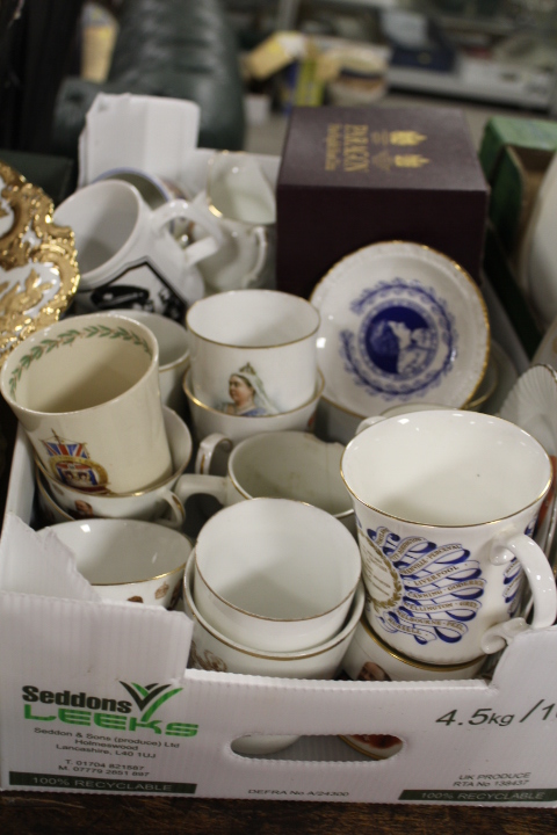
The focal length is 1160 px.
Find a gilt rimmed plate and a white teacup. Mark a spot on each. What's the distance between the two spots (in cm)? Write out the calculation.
Gilt rimmed plate: pixel (400, 329), depth ≈ 72.7 cm
White teacup: pixel (265, 661), depth ≈ 54.2 cm
Difference in the image plane ≈ 18.9 cm
Depth difference = 72.7 - 54.2 = 18.5 cm
Straight-line distance = sqrt(difference in the image plane^2 + depth difference^2) = sqrt(18.9^2 + 18.5^2) = 26.4 cm
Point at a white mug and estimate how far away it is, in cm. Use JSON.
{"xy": [275, 471], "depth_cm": 66.7}
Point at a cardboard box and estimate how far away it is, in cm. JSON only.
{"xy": [376, 188], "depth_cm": 69.3}
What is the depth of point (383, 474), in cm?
59.9
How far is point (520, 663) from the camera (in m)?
0.529
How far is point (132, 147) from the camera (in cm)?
82.2
